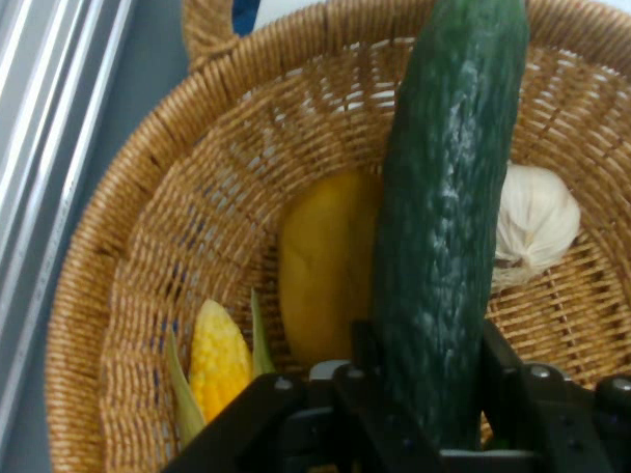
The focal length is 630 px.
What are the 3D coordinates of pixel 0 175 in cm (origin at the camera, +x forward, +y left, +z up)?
(30.5, 15.1, 2.9)

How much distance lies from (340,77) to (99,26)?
15.0 centimetres

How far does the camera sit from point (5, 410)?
315mm

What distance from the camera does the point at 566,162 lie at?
0.270 metres

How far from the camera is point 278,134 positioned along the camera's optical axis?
274 mm

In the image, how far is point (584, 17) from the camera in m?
0.233

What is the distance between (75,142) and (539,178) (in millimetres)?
231

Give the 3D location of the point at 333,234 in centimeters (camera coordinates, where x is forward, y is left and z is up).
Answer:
(24.9, -0.7, 0.1)

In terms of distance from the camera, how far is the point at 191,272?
27.2 centimetres

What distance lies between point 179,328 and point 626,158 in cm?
19.6

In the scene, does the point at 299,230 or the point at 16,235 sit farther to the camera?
the point at 16,235

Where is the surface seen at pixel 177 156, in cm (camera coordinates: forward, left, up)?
(25.6, 5.6, 3.3)

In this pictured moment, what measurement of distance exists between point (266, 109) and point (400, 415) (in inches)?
7.06

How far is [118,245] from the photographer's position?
250 mm

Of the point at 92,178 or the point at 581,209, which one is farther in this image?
the point at 92,178

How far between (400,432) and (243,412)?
3.2cm

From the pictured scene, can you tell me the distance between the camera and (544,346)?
10.69 inches

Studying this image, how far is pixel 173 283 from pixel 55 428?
0.240ft

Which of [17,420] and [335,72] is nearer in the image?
[335,72]

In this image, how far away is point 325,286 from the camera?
0.244m

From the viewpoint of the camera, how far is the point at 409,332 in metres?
0.154
